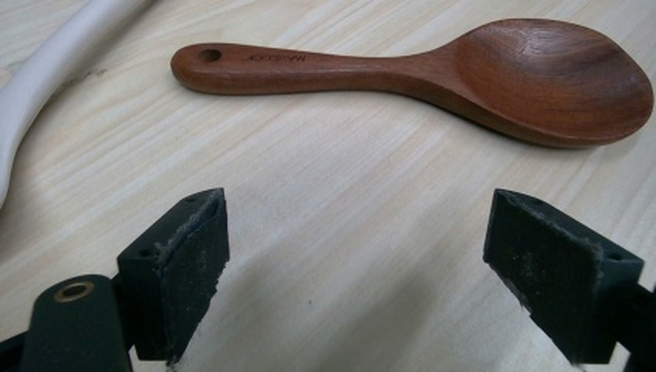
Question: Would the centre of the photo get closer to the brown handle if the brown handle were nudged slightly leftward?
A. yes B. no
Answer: B

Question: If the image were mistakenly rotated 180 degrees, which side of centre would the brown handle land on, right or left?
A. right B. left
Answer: A

